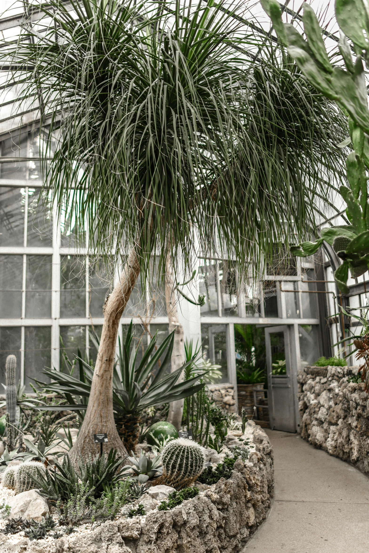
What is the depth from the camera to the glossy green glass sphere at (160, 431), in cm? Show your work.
Opposite edges: (145, 436), (175, 428)
Real size parallel to the image plane ≈ 25.7 cm
Size in the image = sqrt((175 - 145)^2 + (436 - 428)^2) = 31 px
Focal length ≈ 440 px
Distance = focal length * real size / size in the image = 440 * 25.7 / 31 = 364.8 cm
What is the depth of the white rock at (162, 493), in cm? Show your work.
Opposite edges: (148, 494), (175, 489)
Real size parallel to the image plane ≈ 15.1 cm
Size in the image = sqrt((175 - 148)^2 + (494 - 489)^2) = 27 px
Distance = focal length * real size / size in the image = 440 * 15.1 / 27 = 246.1 cm
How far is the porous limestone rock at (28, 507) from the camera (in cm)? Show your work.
Opposite edges: (8, 504), (47, 504)
Real size parallel to the image plane ≈ 20.6 cm
Size in the image = 47 - 8 = 39 px
Distance = focal length * real size / size in the image = 440 * 20.6 / 39 = 232.4 cm
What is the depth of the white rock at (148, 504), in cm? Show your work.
Opposite edges: (142, 495), (154, 509)
Real size parallel to the image plane ≈ 9.7 cm
Size in the image = sqrt((154 - 142)^2 + (509 - 495)^2) = 18 px
Distance = focal length * real size / size in the image = 440 * 9.7 / 18 = 237.1 cm
